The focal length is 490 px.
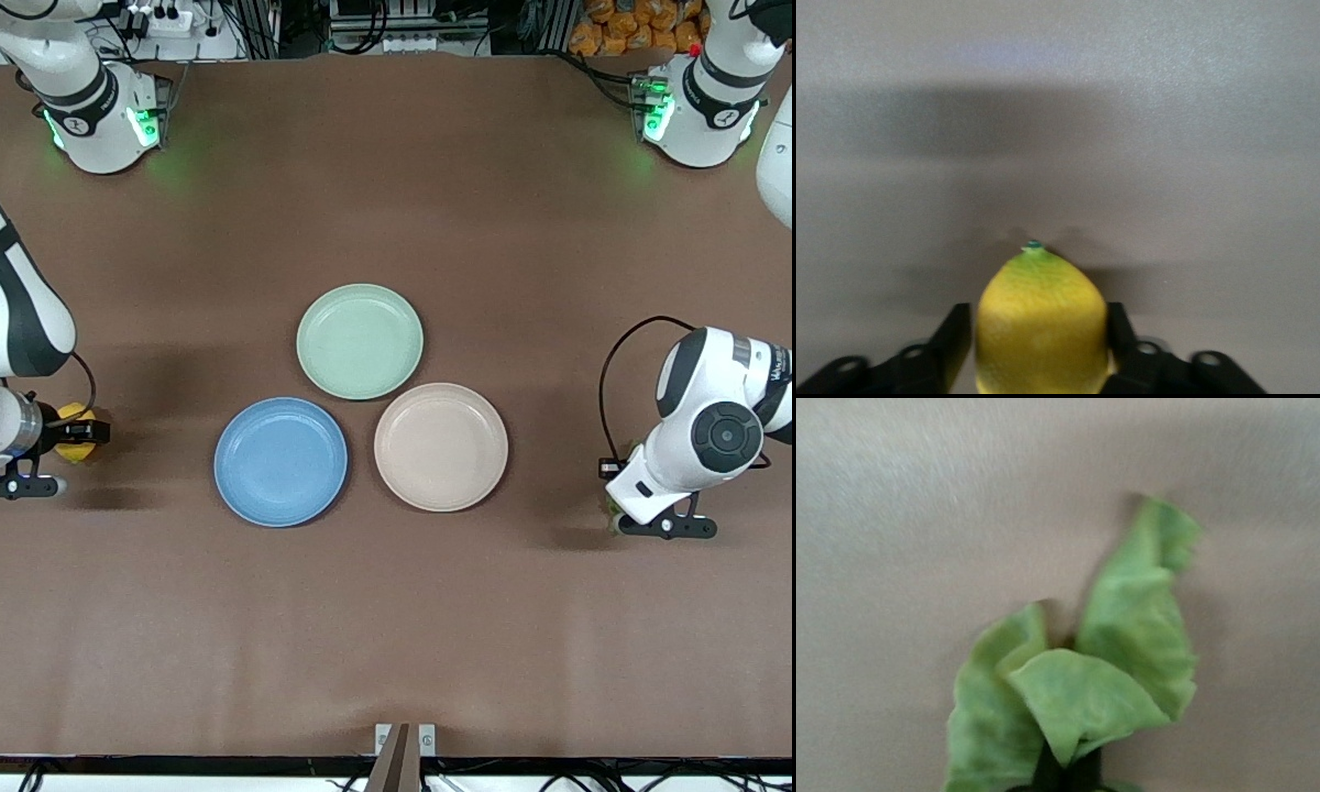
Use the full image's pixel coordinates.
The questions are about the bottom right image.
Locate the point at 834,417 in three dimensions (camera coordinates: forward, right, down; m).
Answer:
(0.145, -0.064, -0.051)

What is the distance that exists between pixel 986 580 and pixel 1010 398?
54mm

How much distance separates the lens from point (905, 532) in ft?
0.497

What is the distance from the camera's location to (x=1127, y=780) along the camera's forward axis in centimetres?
16.4

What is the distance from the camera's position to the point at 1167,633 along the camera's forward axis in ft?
0.455

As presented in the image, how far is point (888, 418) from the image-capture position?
144 mm

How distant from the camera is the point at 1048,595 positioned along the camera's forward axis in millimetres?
151

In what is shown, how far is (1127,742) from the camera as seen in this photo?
16.0 centimetres

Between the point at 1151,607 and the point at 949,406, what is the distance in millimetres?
81

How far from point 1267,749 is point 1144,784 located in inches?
1.69

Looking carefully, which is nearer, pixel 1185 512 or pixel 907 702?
pixel 1185 512

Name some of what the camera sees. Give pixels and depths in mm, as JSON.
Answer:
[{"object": "green leaf", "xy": [1107, 649], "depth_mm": 143}]

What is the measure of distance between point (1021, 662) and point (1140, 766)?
5.7cm

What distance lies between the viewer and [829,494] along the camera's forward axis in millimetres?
151

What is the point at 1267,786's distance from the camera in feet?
0.521

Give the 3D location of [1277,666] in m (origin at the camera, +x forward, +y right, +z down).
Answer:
(0.148, 0.069, 0.023)

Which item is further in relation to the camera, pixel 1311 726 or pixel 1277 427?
pixel 1311 726
